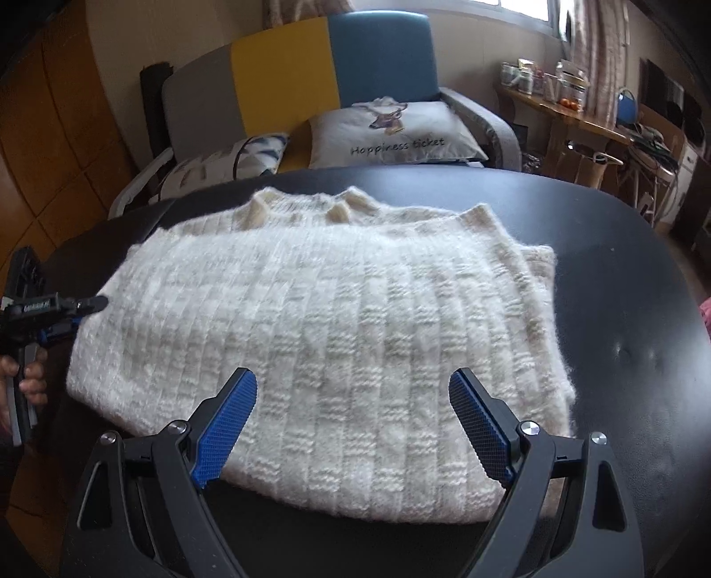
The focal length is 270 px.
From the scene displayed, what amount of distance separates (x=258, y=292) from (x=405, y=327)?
0.103 meters

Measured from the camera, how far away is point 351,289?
0.594ft

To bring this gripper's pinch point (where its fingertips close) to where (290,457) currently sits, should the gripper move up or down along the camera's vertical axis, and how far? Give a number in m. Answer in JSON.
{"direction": "down", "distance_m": 0.050}

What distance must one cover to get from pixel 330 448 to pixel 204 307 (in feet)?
0.439

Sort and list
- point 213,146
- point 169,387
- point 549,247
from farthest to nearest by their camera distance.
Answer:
point 213,146
point 549,247
point 169,387

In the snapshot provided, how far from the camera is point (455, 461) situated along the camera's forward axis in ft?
0.381

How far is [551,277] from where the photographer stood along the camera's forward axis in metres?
0.187

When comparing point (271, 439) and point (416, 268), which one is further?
point (416, 268)

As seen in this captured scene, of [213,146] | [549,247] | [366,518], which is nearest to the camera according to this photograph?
[366,518]

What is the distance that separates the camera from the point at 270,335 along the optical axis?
0.541 feet

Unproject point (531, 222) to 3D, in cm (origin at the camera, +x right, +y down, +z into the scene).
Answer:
(20.9, -8.5, 25.7)

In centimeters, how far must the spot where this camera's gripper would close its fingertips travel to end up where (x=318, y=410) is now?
3.4

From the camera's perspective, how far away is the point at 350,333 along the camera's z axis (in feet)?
0.529

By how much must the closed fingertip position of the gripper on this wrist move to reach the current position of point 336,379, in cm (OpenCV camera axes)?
(-0.9, 1.0, 1.9)

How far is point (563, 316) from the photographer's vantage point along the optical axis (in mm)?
182

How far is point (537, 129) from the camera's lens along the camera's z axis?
0.922 m

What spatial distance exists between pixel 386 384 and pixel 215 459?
0.100 metres

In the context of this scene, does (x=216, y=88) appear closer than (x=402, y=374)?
No

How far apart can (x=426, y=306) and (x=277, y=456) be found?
0.126 meters

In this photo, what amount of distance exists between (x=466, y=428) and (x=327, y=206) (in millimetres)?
270

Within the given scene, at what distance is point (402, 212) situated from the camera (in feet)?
0.885

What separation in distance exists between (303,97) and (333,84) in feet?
0.387

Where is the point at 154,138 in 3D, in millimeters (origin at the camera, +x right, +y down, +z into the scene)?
(-919, -740, 873)

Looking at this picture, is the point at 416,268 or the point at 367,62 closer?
the point at 416,268

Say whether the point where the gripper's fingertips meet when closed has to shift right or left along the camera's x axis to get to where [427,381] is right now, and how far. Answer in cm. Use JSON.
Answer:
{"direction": "right", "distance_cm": 4.2}

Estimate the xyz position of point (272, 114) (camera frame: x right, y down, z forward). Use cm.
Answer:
(-29.1, -68.1, 83.1)

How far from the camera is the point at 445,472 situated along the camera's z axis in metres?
0.113
